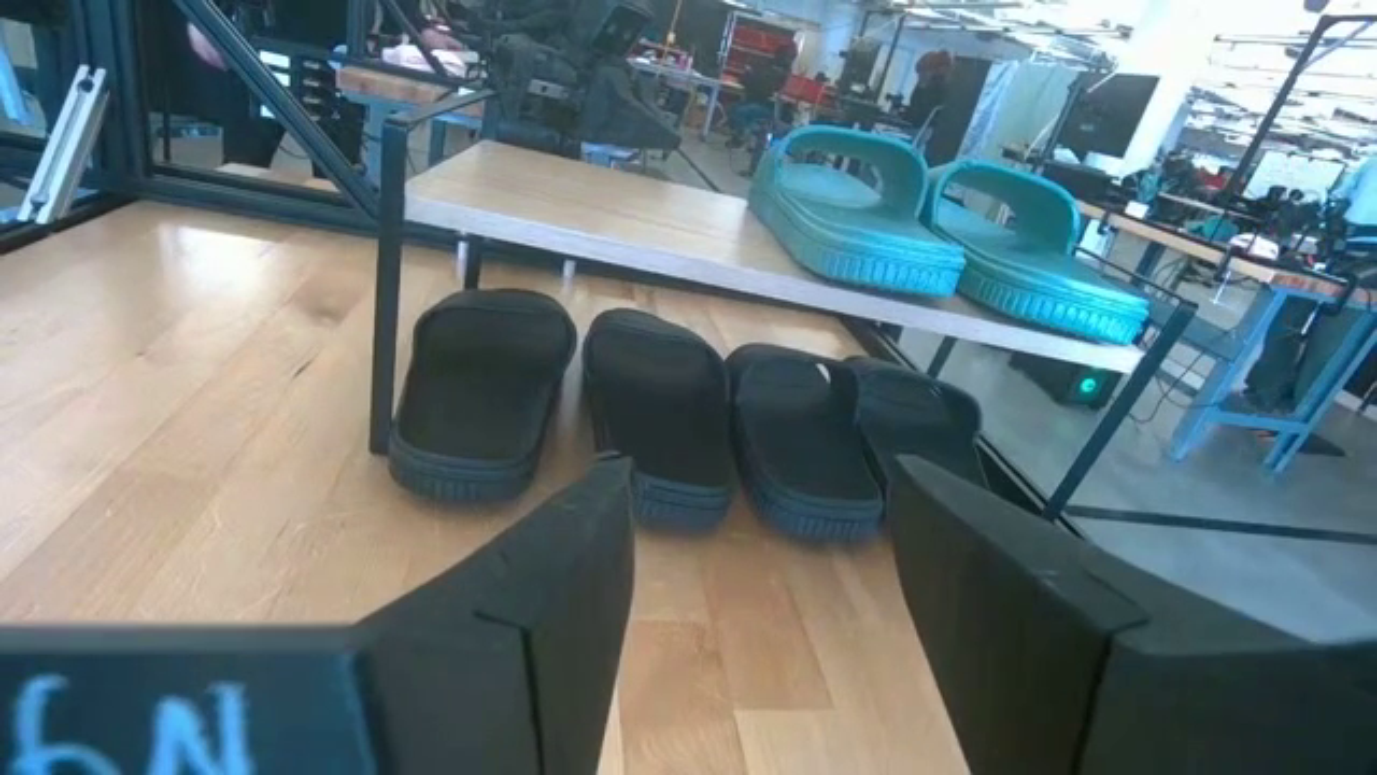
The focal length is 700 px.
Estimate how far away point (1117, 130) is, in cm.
356.9
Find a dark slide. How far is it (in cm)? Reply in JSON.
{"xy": [810, 483], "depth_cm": 41.4}
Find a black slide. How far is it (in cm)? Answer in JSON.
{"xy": [495, 343], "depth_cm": 46.3}
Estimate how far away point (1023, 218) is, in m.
0.45
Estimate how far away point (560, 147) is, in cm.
56.2
